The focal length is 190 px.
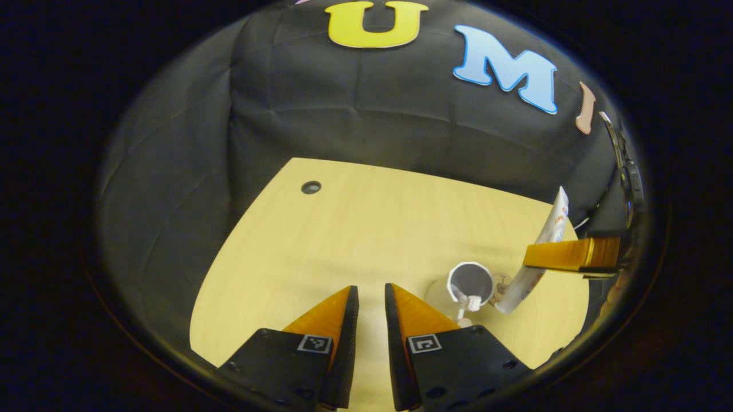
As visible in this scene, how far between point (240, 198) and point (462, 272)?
1.018 metres

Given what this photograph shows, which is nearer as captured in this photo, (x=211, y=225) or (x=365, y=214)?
(x=365, y=214)

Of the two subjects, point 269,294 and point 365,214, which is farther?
point 365,214

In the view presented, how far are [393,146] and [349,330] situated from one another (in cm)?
63.5

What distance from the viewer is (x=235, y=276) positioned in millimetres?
281

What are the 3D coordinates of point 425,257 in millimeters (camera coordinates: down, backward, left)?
(123, -365, -127)

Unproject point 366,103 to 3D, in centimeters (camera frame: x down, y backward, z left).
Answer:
(-39.8, -51.9, 0.1)

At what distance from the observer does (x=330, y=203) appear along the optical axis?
459 mm

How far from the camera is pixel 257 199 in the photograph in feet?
1.462

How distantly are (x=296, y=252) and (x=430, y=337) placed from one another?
0.338 meters

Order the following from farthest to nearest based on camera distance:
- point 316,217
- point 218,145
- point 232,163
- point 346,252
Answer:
point 232,163
point 218,145
point 316,217
point 346,252

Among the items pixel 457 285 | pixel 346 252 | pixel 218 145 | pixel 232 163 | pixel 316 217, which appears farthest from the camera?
pixel 232 163

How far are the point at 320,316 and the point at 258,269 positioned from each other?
0.964 feet

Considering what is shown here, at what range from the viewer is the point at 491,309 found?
0.853 ft

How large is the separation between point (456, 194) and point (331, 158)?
490 mm

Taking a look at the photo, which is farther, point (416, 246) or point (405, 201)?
point (405, 201)

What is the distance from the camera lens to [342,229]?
405 millimetres

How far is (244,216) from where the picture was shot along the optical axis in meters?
0.396

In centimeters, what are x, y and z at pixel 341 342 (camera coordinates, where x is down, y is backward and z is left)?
(7.7, -6.7, 1.3)

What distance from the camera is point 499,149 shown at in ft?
1.664

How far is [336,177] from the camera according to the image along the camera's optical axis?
54.4 centimetres

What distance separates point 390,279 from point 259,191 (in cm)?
86.0

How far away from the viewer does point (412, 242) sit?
15.49 inches
